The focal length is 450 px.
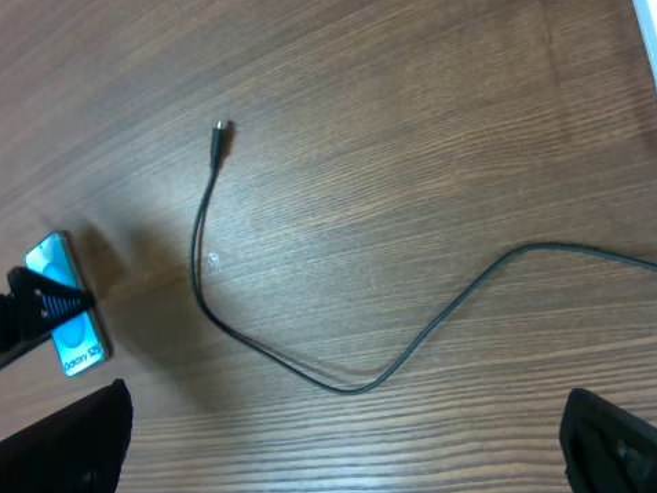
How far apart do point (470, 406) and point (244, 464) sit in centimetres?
20.8

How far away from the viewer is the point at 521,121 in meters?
0.284

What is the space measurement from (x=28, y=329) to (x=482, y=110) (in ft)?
1.303

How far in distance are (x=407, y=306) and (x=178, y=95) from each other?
0.273 metres

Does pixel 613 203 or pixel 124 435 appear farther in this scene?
pixel 613 203

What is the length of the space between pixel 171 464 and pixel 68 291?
192 mm

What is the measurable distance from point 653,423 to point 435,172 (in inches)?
8.12

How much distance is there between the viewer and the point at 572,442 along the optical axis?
8.9cm

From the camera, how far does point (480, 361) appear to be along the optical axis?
0.303m

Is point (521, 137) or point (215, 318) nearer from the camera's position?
point (521, 137)

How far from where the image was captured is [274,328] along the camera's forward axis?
372mm

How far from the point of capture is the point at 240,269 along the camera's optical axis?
0.384m

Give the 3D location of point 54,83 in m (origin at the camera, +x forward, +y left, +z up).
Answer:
(0.473, 0.285, 0.170)

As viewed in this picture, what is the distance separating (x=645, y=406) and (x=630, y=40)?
8.71 inches

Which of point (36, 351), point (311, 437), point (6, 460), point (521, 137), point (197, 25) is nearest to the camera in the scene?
point (6, 460)

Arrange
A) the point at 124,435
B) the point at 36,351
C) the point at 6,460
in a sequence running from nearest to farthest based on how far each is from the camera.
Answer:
the point at 6,460
the point at 124,435
the point at 36,351

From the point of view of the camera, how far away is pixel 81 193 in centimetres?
46.3

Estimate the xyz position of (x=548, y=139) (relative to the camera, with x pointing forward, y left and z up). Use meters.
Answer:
(0.278, -0.141, 0.068)

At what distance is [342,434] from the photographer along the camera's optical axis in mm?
350

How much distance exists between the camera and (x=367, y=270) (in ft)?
1.098

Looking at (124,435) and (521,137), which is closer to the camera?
(124,435)

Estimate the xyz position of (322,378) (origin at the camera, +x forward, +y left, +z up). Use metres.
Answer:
(0.355, 0.004, -0.104)

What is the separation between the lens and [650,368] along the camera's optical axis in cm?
26.0
